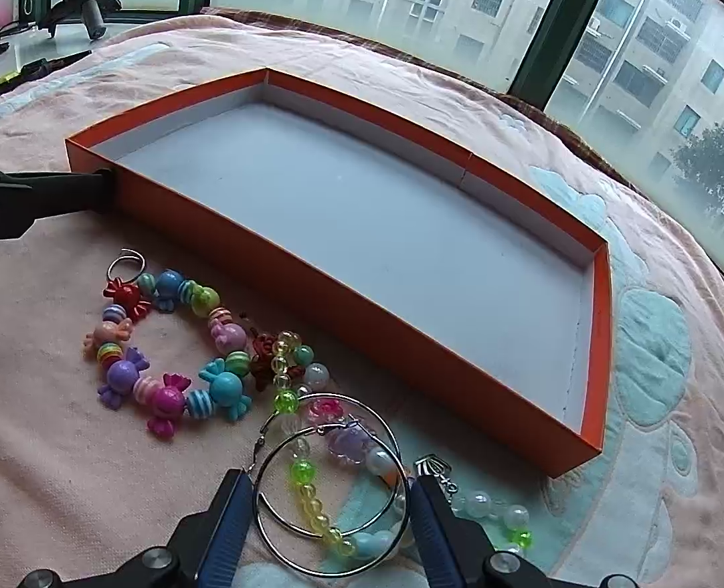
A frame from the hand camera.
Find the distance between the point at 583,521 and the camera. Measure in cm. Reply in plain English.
The depth is 13.8 centimetres.
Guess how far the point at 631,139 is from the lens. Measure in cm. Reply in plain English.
Around 48.8 centimetres.
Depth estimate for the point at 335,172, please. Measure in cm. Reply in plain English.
The point at 335,172 sits about 25.9 centimetres away.
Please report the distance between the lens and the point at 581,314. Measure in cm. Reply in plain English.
23.0 centimetres from the camera.
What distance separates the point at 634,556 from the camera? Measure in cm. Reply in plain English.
Looks like 13.0 centimetres.
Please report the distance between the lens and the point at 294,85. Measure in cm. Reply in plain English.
The camera is 30.7 centimetres from the point at 294,85.
